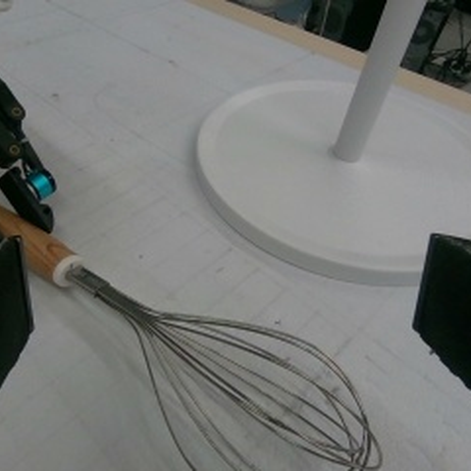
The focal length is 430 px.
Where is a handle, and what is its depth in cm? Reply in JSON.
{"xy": [50, 258], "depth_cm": 20.7}
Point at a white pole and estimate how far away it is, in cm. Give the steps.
Pixel: (377, 89)
Endpoints: (362, 71), (391, 83)
Size in pixels = sqrt((391 - 362)^2 + (83 - 71)^2) = 31 px
Actual size ≈ 1.8 cm
Distance from the camera = focal length * actual size / size in pixels = 430 * 1.8 / 31 = 25.0 cm
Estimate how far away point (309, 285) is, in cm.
22.6
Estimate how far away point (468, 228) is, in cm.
24.1
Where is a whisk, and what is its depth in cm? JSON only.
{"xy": [256, 395], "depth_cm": 18.4}
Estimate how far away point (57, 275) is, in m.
0.206
